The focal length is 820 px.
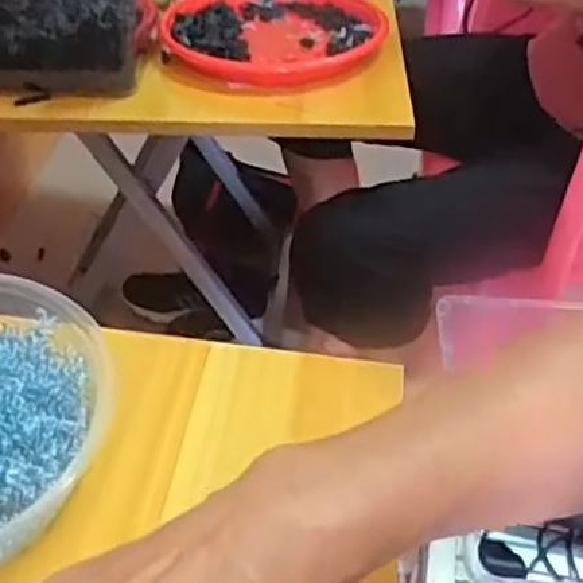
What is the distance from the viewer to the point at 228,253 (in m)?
1.42

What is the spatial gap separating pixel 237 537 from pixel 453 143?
33.76 inches

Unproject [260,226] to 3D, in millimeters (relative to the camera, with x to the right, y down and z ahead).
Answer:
(-52, -108, 1356)

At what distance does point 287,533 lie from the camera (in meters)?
0.25

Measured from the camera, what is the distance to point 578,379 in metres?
0.33

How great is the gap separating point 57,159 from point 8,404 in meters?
0.94

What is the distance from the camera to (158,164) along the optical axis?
1.33 meters

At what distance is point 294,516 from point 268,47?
2.192 feet

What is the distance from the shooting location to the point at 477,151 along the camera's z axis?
1034 mm

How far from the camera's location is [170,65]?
833 millimetres

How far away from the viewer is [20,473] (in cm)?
37.1

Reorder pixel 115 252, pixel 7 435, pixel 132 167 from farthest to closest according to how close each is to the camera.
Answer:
pixel 115 252 → pixel 132 167 → pixel 7 435

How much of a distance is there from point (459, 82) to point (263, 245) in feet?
1.58

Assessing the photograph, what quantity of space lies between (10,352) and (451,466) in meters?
0.23

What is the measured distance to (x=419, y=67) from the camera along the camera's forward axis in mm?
1071

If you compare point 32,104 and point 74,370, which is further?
point 32,104

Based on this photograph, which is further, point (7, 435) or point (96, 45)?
point (96, 45)

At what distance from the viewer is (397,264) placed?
0.80m

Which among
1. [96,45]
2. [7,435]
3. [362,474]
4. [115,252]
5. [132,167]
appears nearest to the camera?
[362,474]

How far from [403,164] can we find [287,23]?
0.29 meters

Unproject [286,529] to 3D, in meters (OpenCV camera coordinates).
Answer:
(-0.002, 0.072, 0.253)

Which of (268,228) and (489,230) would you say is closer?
(489,230)

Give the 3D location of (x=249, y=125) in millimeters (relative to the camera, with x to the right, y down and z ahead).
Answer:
(-39, -154, 754)
